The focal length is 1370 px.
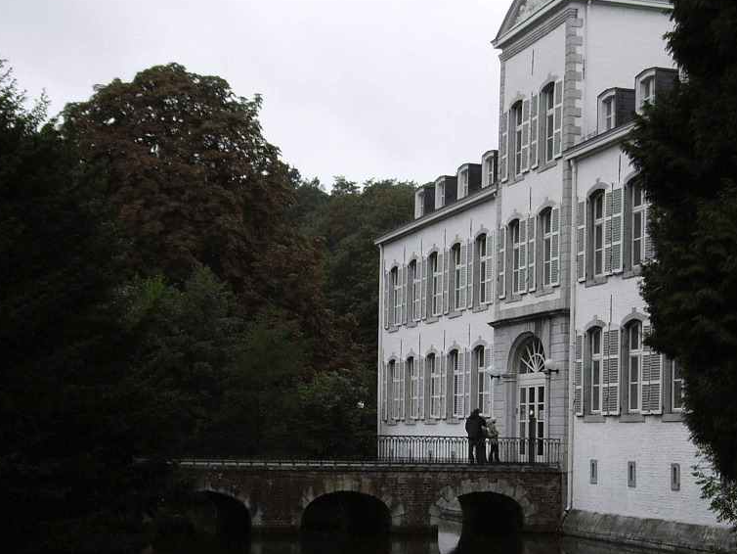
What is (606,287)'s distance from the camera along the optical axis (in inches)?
1114

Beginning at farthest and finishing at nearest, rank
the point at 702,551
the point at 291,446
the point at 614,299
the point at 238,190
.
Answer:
1. the point at 238,190
2. the point at 291,446
3. the point at 614,299
4. the point at 702,551

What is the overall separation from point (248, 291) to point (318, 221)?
26064 millimetres

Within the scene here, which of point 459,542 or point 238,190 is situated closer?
point 459,542

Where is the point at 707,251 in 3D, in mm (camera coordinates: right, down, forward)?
(2781, -217, 11091)

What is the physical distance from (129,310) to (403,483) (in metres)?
10.8

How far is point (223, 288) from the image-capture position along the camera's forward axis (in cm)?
3562

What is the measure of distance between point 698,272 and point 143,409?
26.4ft

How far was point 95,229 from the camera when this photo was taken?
17749 millimetres

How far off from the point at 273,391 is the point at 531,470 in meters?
7.34

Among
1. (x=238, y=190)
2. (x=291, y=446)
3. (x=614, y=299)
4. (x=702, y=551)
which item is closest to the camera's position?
(x=702, y=551)

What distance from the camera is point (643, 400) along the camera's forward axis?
86.3 feet

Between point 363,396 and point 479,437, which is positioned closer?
point 479,437

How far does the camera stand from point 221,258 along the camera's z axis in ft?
128

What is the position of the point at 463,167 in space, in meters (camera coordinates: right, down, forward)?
(2.77, -3.16, 39.77)

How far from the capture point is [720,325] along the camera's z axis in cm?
1103

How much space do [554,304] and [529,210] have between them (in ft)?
10.2

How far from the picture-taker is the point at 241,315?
39.1 m

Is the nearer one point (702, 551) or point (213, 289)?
point (702, 551)

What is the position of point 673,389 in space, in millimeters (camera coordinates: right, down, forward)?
(5677, 2075, 25044)

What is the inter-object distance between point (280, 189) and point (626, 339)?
15.5 meters

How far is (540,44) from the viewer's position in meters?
33.1

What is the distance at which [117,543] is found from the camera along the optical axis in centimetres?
1633
